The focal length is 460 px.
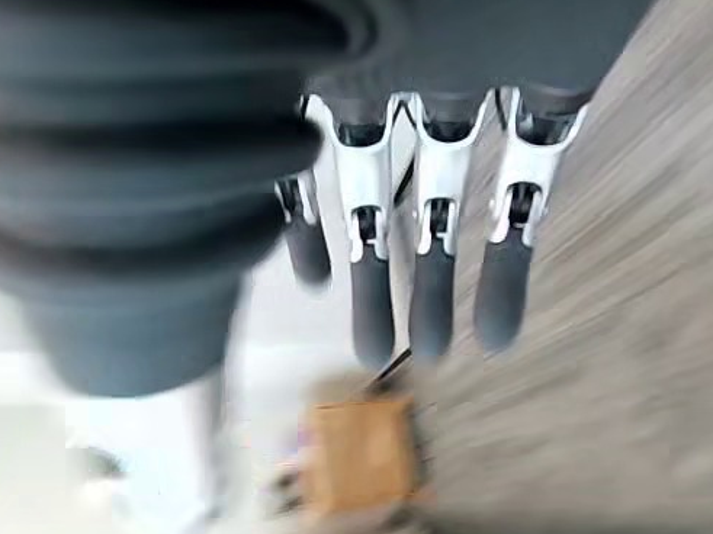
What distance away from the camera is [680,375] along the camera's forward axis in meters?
0.712

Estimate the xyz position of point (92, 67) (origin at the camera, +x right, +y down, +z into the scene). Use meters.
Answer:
(-0.036, -0.027, 0.065)

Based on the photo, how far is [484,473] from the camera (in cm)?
124.9

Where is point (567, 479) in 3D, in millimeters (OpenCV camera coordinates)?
(458, 463, 942)

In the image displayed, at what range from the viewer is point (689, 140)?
28.15 inches

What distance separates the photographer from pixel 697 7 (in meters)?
0.707

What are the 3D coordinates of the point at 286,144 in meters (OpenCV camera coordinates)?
(-0.012, -0.021, 0.084)

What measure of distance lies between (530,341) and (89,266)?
107.9 cm

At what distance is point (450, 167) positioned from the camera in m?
0.125

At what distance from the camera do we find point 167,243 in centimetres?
10.8

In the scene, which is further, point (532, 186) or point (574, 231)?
point (574, 231)

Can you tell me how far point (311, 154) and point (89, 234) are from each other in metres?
0.054

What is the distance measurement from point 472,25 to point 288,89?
0.029m

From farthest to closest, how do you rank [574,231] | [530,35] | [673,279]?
[574,231], [673,279], [530,35]

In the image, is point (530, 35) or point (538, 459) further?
point (538, 459)

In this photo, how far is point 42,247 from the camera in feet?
0.345

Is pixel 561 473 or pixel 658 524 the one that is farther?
pixel 561 473

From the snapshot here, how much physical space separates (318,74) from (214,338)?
123mm

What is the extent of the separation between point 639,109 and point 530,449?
759 millimetres

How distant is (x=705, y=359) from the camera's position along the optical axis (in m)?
0.673

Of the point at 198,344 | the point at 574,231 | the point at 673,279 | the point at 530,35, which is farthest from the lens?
the point at 574,231

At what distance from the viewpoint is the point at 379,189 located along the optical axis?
0.127 metres

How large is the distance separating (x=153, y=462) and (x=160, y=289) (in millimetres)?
143
